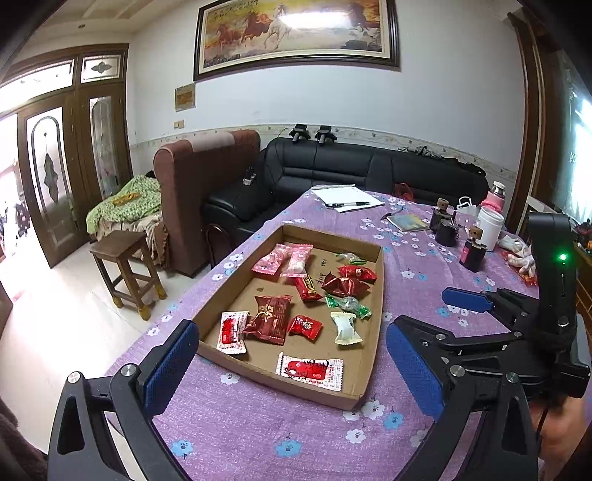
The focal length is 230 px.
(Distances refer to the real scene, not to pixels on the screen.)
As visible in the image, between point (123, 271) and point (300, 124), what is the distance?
1618mm

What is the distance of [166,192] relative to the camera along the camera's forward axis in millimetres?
1169

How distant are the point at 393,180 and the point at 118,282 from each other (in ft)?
6.645

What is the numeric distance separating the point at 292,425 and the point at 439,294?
1.060 feet

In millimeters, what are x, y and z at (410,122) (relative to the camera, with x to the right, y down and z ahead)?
(905, -1019, 1355)

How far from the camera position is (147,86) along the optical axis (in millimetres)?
1800

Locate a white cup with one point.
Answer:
[490, 228]

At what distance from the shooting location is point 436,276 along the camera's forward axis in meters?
0.379

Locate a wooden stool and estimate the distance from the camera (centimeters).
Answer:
[126,270], 98.5 centimeters

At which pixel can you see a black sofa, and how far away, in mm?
(370,170), 1425 mm

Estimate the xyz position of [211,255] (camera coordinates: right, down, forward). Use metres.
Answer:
(-0.576, 0.003, 1.553)

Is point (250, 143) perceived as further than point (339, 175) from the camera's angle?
Yes

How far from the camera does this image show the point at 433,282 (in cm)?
36.8

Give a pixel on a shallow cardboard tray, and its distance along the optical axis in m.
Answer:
(374, 333), 0.248 m

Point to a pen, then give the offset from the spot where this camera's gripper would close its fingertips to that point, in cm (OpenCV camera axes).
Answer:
(349,204), offset (17.2, -18.8, 53.2)

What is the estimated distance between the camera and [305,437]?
165 mm

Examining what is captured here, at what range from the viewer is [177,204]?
1195 mm

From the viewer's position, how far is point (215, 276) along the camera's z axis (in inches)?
14.35

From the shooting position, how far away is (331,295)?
33.6cm

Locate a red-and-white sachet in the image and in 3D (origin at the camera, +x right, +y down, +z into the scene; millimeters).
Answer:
[309, 370], at (18, 124, 222)

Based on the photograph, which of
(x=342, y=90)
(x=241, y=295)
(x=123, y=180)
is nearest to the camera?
(x=241, y=295)

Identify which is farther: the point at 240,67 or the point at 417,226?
the point at 240,67

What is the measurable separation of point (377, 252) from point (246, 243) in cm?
25.7
